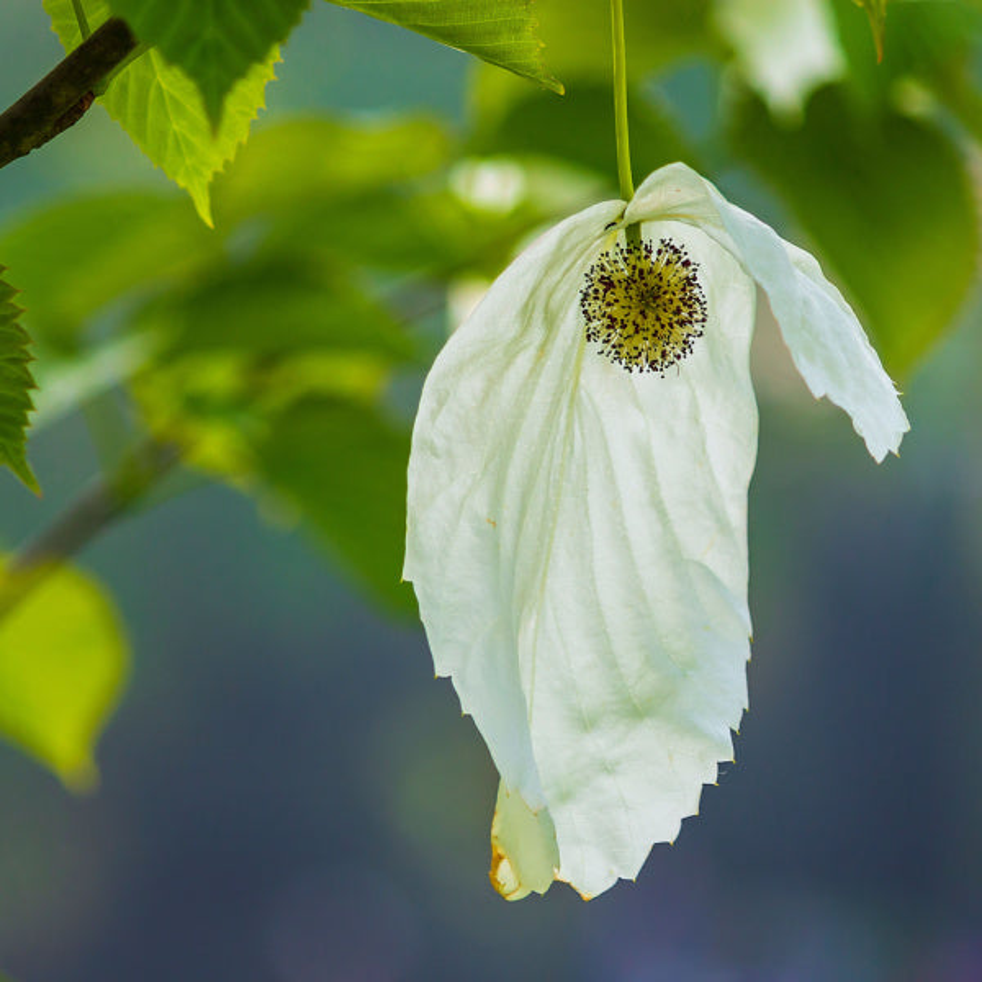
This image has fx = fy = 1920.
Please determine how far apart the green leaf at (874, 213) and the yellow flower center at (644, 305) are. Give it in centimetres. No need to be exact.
Roughly 22 centimetres in a straight line.
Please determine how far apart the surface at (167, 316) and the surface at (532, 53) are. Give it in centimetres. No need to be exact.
Roughly 26 centimetres in a straight line.
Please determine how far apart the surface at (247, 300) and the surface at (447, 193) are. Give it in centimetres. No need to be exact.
Roughly 8 centimetres in a straight line.
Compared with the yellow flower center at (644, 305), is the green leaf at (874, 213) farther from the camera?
yep
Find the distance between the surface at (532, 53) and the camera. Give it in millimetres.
247 millimetres, roughly.
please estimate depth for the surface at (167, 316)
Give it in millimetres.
It's 492 millimetres away.
